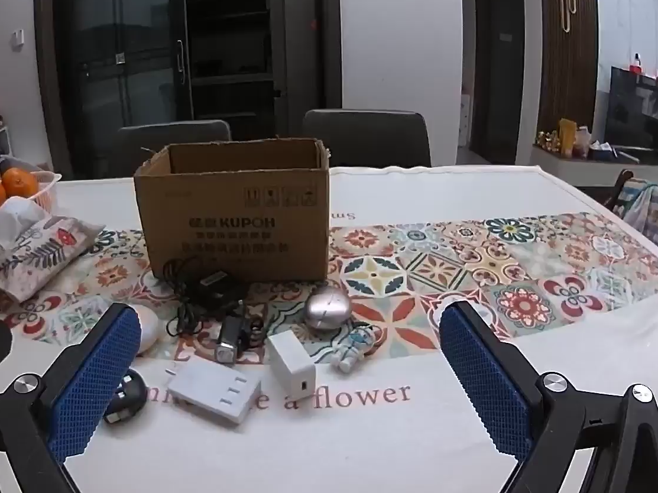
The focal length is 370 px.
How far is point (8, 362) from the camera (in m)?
0.302
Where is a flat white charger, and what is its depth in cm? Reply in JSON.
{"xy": [214, 388], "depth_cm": 28.7}
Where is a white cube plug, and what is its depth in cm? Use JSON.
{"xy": [292, 365], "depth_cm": 28.0}
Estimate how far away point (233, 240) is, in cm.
42.8
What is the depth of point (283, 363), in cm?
28.7
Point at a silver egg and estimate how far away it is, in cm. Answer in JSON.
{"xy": [328, 307], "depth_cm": 37.1}
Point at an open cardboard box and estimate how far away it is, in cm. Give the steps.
Position in the image: (232, 207)
Edge pixels: (139, 212), (329, 210)
Apparent span = sqrt((329 - 139)^2 + (212 - 210)^2) = 190 px
Real span: about 22.8 cm
Depth = focal length * real span / apparent span = 370 * 22.8 / 190 = 44.4 cm
